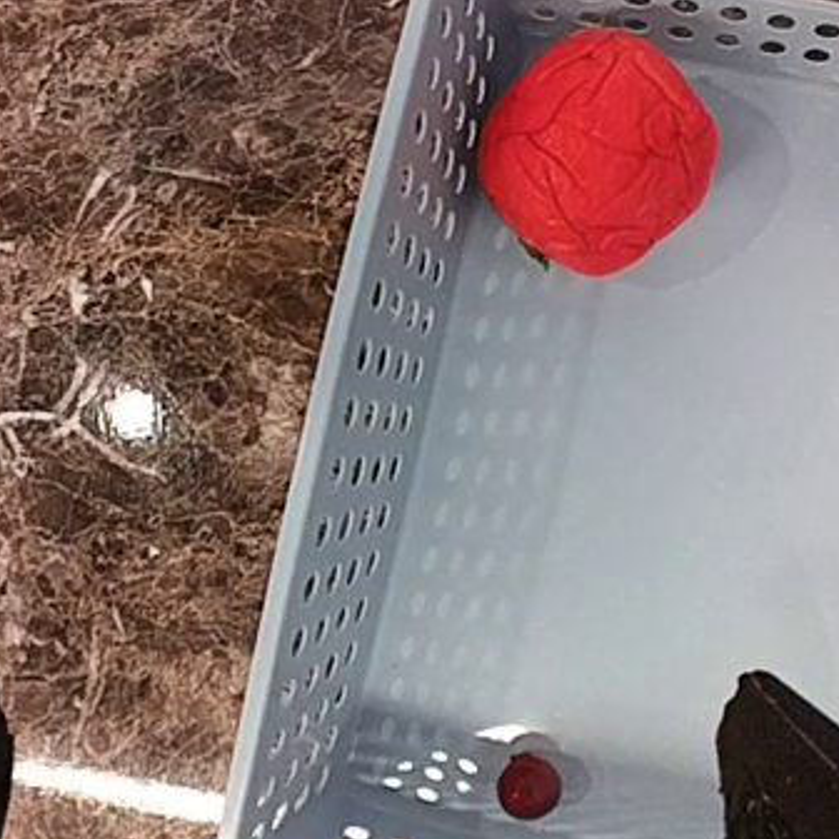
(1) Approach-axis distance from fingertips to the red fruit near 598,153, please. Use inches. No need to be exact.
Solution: approx. 6 in
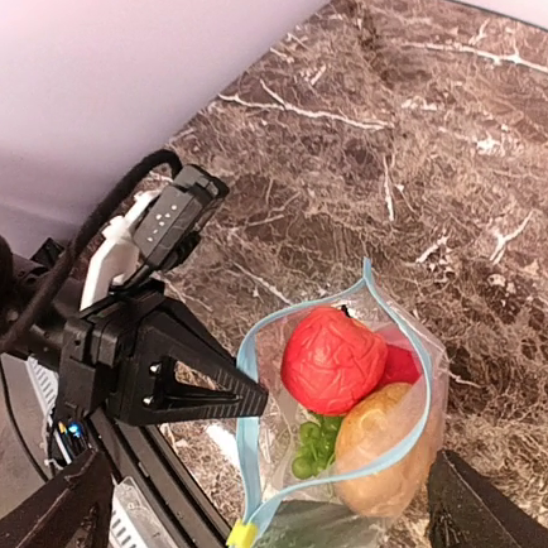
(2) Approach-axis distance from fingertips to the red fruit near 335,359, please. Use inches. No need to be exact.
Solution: approx. 5 in
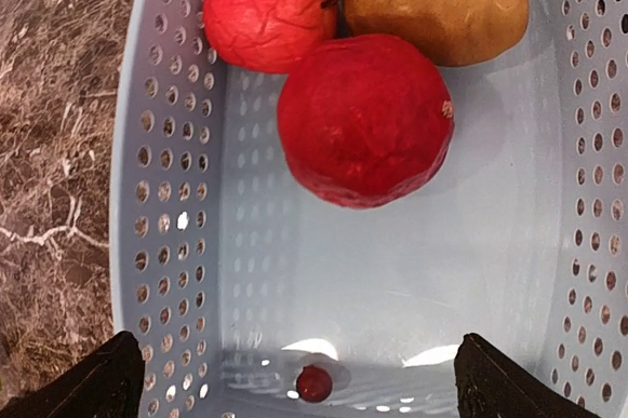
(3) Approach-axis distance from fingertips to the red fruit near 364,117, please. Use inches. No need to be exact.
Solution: approx. 2 in
